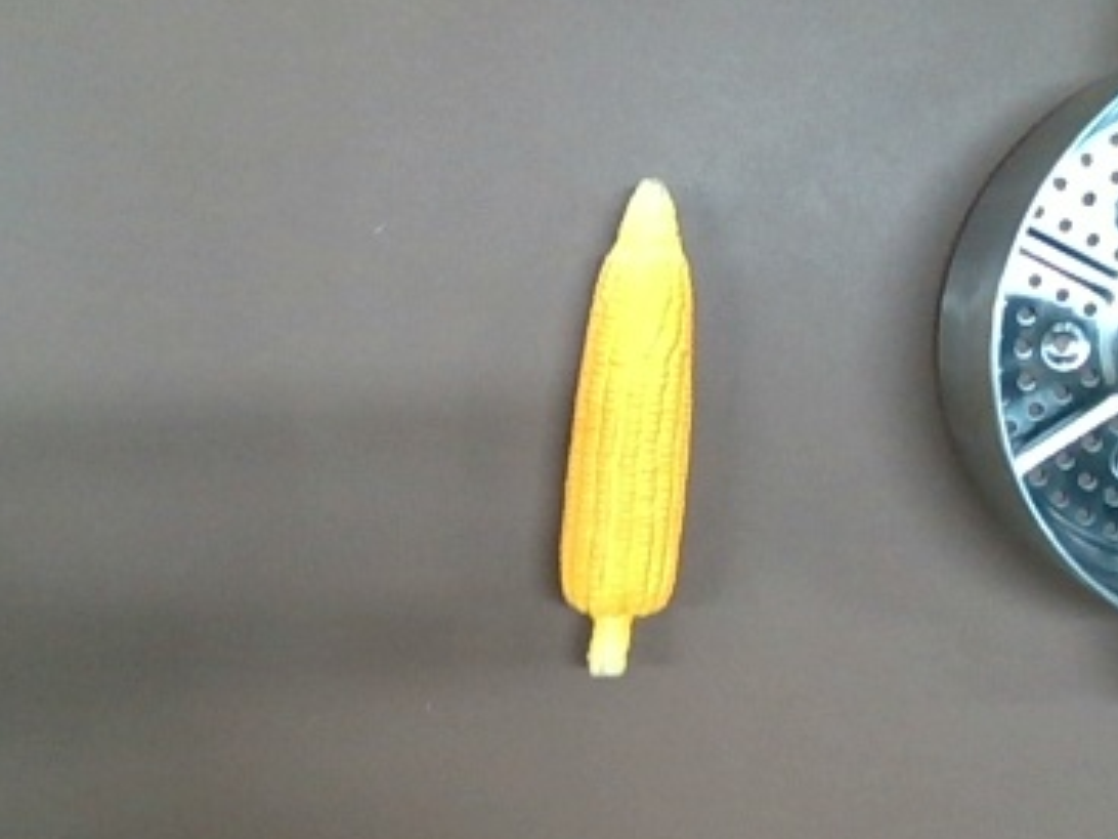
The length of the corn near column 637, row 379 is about 0.207 meters.
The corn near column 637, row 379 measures 0.049 meters across.
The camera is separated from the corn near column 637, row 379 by 0.478 meters.
